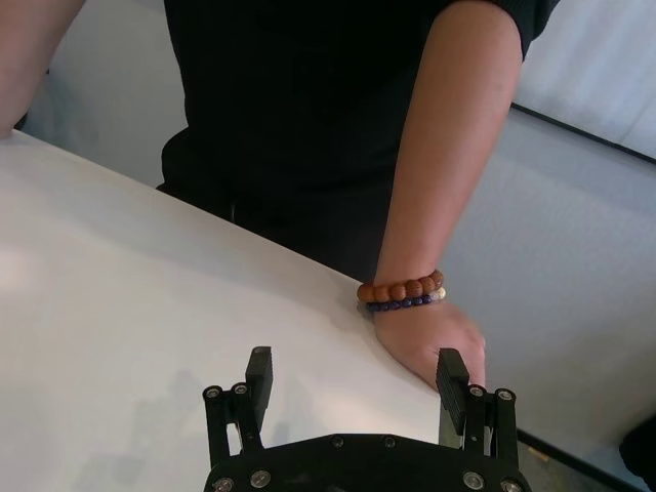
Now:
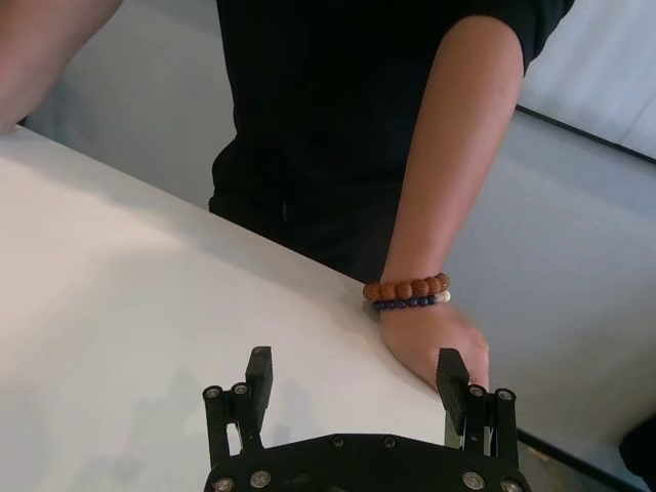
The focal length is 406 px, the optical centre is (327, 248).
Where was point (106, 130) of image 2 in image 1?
[106, 130]
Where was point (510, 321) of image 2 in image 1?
[510, 321]
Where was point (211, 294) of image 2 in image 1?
[206, 294]
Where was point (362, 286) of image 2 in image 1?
[356, 287]
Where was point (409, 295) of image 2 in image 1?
[403, 296]
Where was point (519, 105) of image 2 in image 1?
[517, 103]
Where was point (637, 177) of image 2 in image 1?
[637, 177]
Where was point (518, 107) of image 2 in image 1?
[516, 105]
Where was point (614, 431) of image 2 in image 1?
[614, 431]
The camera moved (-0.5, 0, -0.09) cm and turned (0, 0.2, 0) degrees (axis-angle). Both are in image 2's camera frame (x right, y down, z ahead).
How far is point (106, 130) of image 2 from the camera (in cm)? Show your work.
Match in image 1: (106, 130)
Lens distortion: small
With the camera's turn undone = (106, 130) rotated by (0, -0.2, 0) degrees = (104, 130)
Disparity in x = 104 - 106 = -2 px, too small to triangulate
Estimated depth ≈ 149.9 cm
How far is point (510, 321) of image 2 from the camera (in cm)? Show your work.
Match in image 1: (510, 321)
Lens distortion: small
With the camera's turn undone = (510, 321) rotated by (0, -0.2, 0) degrees = (508, 321)
Disparity in x = 508 - 510 = -2 px, too small to triangulate
Estimated depth ≈ 128.4 cm
